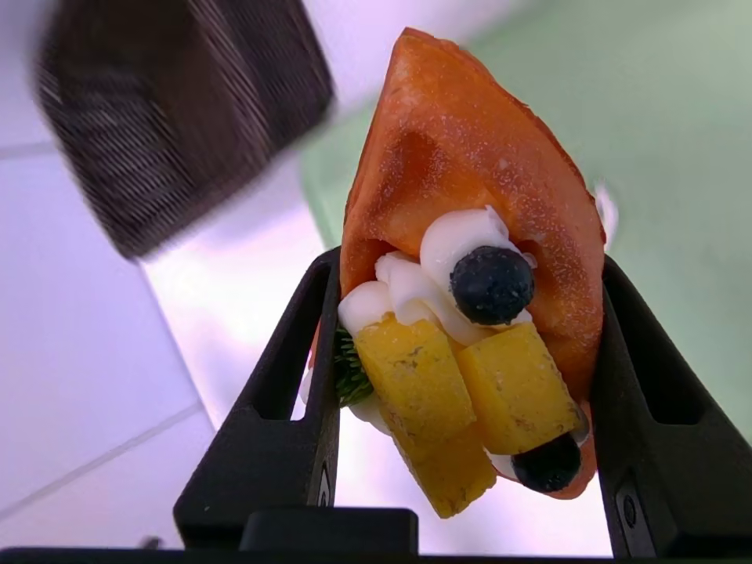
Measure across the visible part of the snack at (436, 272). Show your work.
Physical size ≈ 5.2 cm
Endpoints: (340, 271), (600, 276)
Size in the image = √((600 - 340)² + (276 - 271)²) = 260 px
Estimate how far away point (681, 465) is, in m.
0.075
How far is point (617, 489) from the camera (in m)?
0.088
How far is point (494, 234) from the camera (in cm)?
8.9
